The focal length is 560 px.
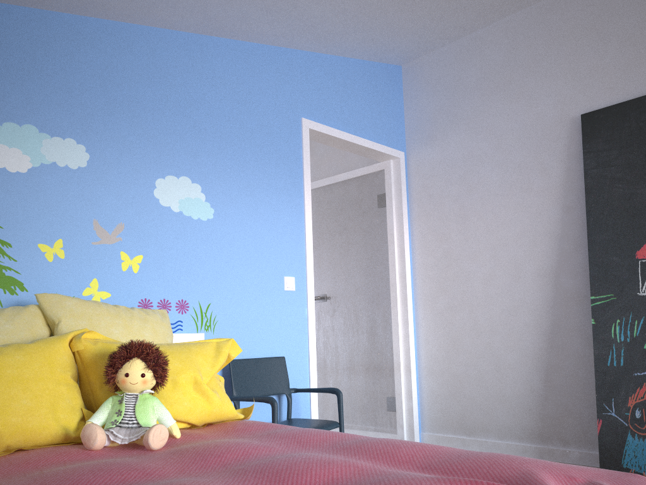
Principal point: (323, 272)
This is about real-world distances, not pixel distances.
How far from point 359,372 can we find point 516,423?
121cm

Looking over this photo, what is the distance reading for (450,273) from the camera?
12.7 feet

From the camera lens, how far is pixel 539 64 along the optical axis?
3506mm

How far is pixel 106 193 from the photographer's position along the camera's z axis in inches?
100

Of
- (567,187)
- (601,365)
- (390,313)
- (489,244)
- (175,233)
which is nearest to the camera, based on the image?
(175,233)

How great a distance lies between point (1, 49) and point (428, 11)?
7.50ft

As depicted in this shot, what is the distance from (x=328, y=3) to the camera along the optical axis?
2940 mm

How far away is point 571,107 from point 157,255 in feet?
8.34

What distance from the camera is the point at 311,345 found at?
130 inches

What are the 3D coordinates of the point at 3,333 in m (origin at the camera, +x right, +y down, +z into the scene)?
(-1.08, 0.20, 1.90)

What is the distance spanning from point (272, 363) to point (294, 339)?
10.1 inches

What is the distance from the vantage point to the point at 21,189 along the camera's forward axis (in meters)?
2.29

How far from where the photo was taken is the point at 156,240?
2689 mm

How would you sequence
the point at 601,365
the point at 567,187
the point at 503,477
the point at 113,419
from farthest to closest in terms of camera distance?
the point at 567,187 > the point at 601,365 > the point at 113,419 > the point at 503,477

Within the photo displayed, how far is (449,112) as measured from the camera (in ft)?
13.0

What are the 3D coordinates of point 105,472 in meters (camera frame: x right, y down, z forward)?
(-0.49, 0.45, 1.27)

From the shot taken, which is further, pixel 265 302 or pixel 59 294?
pixel 265 302

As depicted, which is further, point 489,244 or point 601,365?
point 489,244

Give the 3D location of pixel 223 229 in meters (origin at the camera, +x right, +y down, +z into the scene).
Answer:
(-0.53, -0.23, 2.97)

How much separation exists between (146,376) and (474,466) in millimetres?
995

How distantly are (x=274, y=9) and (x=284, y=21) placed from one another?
6.8 inches

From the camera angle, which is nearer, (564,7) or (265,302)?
(265,302)

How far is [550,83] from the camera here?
345cm
